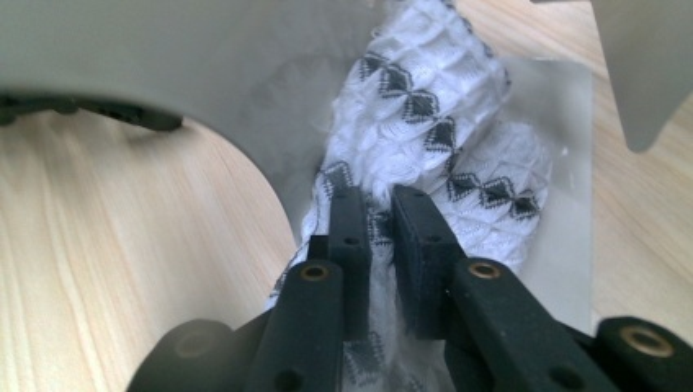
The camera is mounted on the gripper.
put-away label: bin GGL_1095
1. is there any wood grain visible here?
yes, there's wood grain showing on the surface below.
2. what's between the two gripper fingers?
part of the patterned cloth
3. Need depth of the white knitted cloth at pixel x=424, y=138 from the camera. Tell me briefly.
Roughly 11.1 cm.
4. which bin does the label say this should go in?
bin GGL_1095
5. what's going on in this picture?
a black gripper is over a bunched-up white textured cloth with dark diamond patterns, above a light wood-grain surface.
